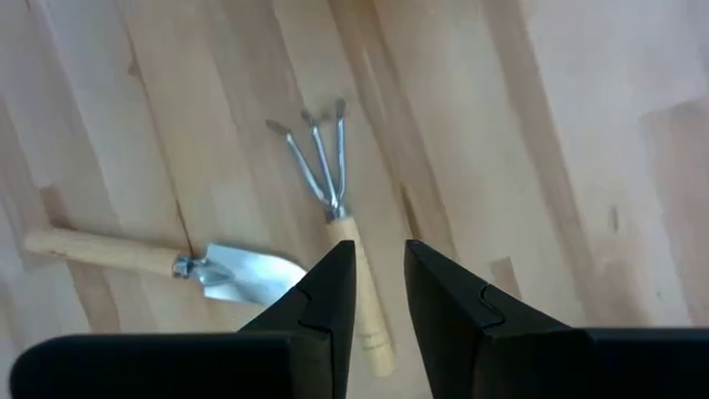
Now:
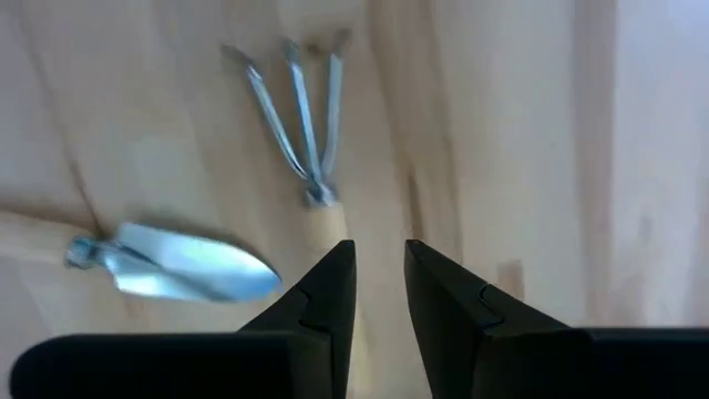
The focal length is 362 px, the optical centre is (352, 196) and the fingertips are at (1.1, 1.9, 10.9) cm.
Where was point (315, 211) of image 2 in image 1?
[334, 224]
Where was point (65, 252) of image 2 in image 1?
[173, 267]
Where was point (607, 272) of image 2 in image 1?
[588, 259]
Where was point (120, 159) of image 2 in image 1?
[206, 200]
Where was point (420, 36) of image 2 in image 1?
[395, 98]
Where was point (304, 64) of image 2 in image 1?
[320, 127]
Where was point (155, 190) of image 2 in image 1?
[228, 220]
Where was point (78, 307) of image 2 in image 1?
[178, 310]
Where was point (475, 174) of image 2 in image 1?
[456, 193]
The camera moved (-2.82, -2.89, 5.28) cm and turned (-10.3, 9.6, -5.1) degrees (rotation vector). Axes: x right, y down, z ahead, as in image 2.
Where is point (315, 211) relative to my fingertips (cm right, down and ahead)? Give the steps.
In image 1: (334, 224)
Lens distortion: small
Corrected for the turn = (334, 224) rotated by (10.3, -9.6, 5.1) degrees = (272, 154)
Disparity in y = 154 − 211 = -57 px
Pixels from centre = 154 − 196 = -42 px
Depth = (focal length × move down − pixels from centre × move ahead) ÷ disparity = (362 × (-2.89) − (-42) × 5.28) ÷ (-57) = (-1046.18 − (-221.76)) ÷ (-57) = -824.42 ÷ (-57) = 14.5 cm
Right of the camera = (x − centre x) × depth ÷ focal length = (315 − 352) × 14.5 ÷ 362 = -1.5 cm
Down from the camera = (y − centre y) × depth ÷ focal length = (211 − 196) × 14.5 ÷ 362 = 0.6 cm
From the fingertips = (right, down, depth) − fingertips = (-1.5, 0.6, 14.5) − (1.1, 1.9, 10.9) = (-2.6, -1.3, 3.6) cm
Is that point where the fingertips would close? no
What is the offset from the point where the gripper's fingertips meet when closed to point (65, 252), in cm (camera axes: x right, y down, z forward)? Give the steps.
In image 1: (173, 267)
Lens distortion: small
Corrected for the turn = (173, 267) rotated by (10.3, -9.6, 5.1) degrees = (90, 185)
Disparity in y = 185 − 252 = -67 px
Pixels from centre = 185 − 196 = -11 px
Depth = (focal length × move down − pixels from centre × move ahead) ÷ disparity = (362 × (-2.89) − (-11) × 5.28) ÷ (-67) = (-1046.18 − (-58.08)) ÷ (-67) = -988.1 ÷ (-67) = 14.7 cm
Right of the camera ≈ -11.8 cm
Down from the camera ≈ 2.3 cm
From the fingertips = (right, down, depth) − fingertips = (-11.8, 2.3, 14.7) − (1.1, 1.9, 10.9) = (-12.9, 0.4, 3.8) cm
Is that point where the fingertips would close? no
